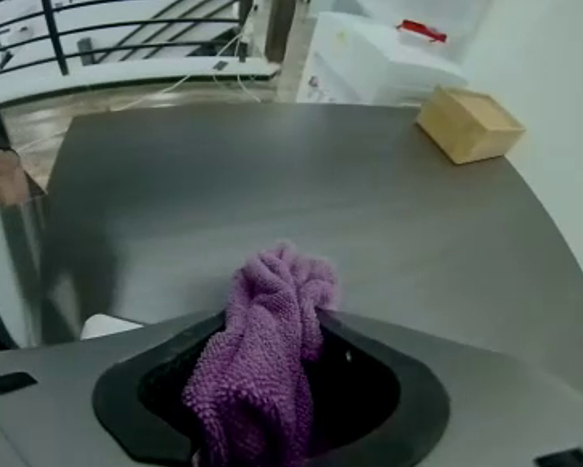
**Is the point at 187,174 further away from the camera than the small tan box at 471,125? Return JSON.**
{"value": false}

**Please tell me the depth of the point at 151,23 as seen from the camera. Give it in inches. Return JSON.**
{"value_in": 50.2}

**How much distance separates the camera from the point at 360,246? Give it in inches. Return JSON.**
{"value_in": 9.4}

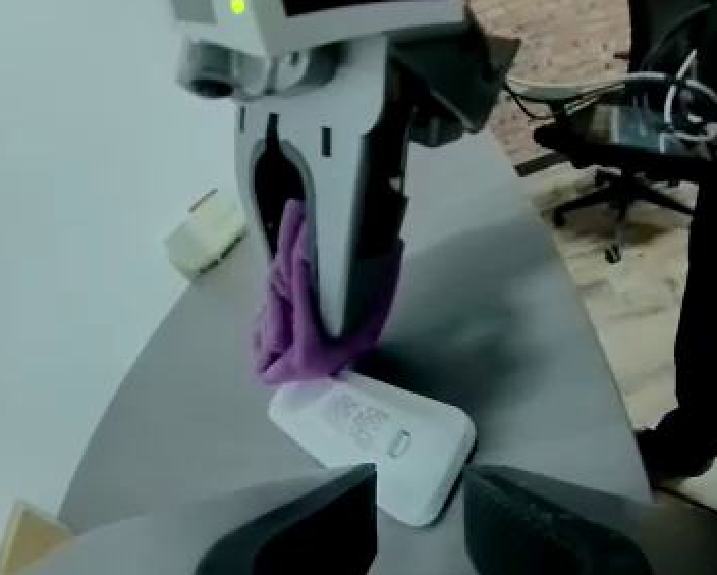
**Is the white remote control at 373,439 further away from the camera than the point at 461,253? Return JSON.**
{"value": false}

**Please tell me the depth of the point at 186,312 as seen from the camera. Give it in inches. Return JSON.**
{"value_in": 23.7}

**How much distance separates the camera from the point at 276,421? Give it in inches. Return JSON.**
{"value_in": 7.1}

